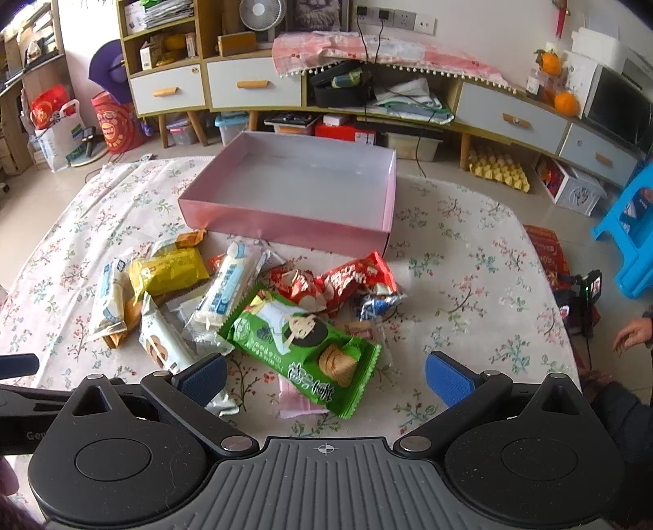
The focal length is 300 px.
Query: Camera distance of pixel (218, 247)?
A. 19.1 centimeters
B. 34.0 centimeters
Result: B. 34.0 centimeters
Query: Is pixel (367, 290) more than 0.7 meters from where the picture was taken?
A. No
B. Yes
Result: A. No
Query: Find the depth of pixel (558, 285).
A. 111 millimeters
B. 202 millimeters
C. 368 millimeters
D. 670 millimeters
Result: D. 670 millimeters
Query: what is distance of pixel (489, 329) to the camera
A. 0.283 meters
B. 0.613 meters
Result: A. 0.283 meters
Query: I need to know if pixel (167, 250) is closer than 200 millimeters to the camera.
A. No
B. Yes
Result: A. No
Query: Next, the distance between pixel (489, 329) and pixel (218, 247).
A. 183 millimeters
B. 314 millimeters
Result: B. 314 millimeters
